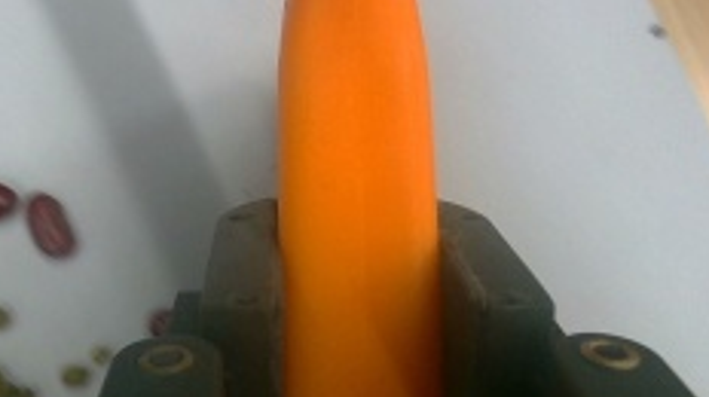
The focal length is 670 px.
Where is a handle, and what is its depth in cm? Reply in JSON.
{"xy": [356, 129], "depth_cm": 7.7}
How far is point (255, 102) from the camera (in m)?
0.164
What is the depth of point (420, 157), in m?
0.079
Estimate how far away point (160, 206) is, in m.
0.151
